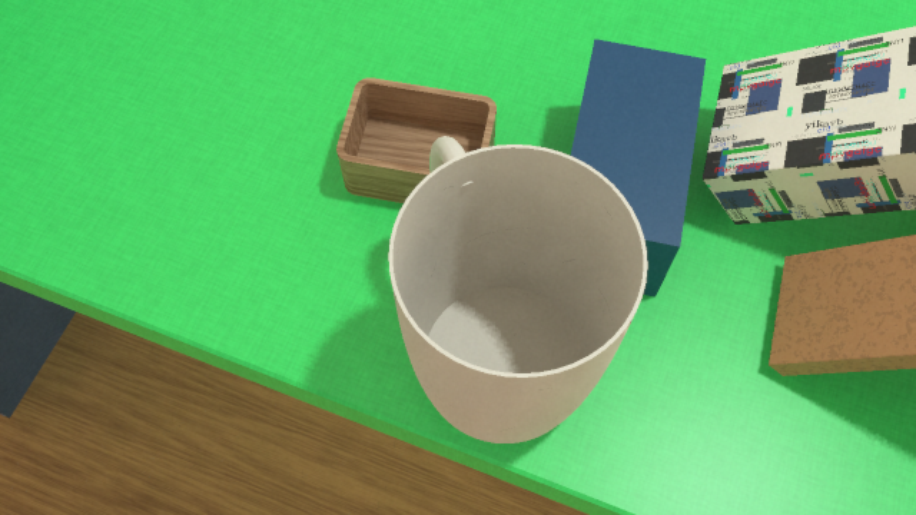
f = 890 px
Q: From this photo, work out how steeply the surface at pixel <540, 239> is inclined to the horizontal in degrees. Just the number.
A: 86
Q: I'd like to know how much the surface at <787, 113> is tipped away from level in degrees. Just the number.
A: 36
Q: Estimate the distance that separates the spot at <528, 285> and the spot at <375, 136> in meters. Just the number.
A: 0.123
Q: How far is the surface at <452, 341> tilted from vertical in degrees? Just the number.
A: 90
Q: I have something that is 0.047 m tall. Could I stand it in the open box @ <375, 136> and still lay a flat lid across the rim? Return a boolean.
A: false
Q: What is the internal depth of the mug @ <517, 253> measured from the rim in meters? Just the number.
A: 0.119
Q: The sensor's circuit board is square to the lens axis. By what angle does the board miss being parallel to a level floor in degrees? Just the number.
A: 26
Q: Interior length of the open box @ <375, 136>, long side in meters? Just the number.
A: 0.068
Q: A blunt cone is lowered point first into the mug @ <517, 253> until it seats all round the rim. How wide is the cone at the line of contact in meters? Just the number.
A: 0.092
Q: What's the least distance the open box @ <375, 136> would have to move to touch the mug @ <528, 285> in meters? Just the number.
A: 0.016
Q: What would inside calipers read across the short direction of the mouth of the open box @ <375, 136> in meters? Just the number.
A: 0.045
